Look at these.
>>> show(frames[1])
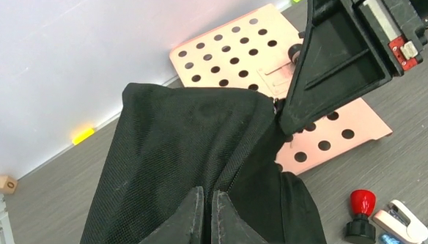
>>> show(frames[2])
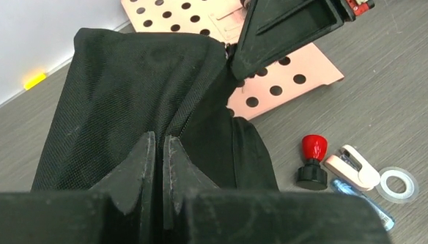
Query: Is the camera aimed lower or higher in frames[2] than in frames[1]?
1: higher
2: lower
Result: 2: lower
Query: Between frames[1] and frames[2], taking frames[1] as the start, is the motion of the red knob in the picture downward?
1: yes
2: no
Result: 2: no
